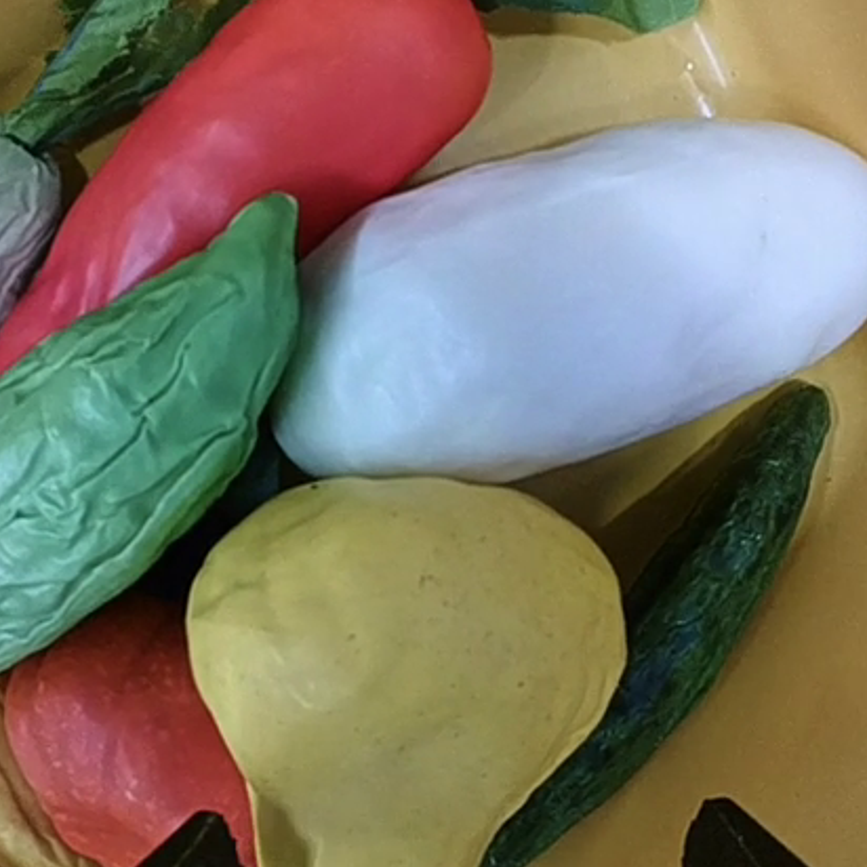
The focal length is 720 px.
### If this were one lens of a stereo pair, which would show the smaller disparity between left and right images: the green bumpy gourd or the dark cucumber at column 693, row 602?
The dark cucumber.

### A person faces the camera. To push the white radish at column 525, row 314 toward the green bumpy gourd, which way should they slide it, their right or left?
Right.

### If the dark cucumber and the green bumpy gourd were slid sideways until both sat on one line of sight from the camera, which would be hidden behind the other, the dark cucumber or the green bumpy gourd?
The dark cucumber.

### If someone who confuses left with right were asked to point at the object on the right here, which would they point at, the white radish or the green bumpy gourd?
The green bumpy gourd.

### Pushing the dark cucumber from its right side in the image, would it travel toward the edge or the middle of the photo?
The middle.

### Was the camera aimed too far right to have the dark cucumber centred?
No.

